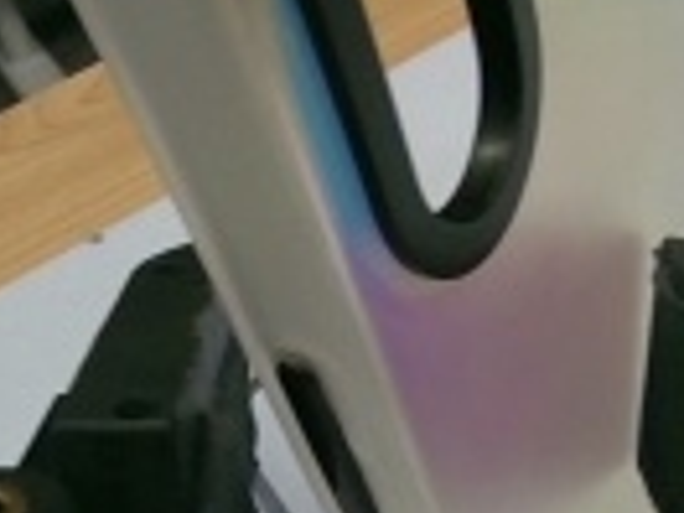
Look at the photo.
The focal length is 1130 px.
Let me know the depth of point (x=158, y=209). In mm, please. Return JSON.
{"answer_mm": 272}

Distance from camera to point (x=64, y=266): does it exceed 400 millimeters? Return JSON.
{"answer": false}

Point (x=7, y=380) vs point (x=85, y=168), which is nearer the lens? Return JSON.
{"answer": "point (x=7, y=380)"}

